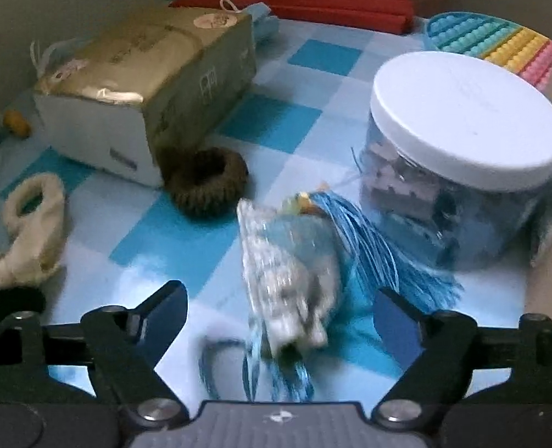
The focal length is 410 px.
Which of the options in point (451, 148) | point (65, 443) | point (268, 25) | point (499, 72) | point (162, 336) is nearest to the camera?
point (65, 443)

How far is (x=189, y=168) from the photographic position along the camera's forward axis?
0.705 ft

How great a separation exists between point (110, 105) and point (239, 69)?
0.11 metres

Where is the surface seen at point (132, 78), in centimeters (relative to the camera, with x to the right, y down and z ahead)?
(-7.6, -7.5, 19.6)

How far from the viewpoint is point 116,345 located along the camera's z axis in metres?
0.09

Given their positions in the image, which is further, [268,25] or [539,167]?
[268,25]

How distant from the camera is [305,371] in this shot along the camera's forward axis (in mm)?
148

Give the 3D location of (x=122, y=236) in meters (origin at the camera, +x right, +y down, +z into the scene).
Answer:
(-0.079, 0.007, 0.202)

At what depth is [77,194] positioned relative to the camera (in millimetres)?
223

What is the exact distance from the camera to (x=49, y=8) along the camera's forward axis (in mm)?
303

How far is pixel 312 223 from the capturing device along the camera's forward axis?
7.15 inches

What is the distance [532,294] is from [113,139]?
22.4cm

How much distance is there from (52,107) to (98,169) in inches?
1.96

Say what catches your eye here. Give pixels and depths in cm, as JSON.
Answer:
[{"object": "white lid", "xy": [466, 155], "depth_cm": 14.0}, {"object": "silvery blue tasselled pouch", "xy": [290, 276], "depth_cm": 15.3}]

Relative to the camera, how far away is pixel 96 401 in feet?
0.20

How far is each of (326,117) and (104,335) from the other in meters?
0.22

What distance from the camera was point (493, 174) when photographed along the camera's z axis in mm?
139

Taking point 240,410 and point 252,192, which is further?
point 252,192
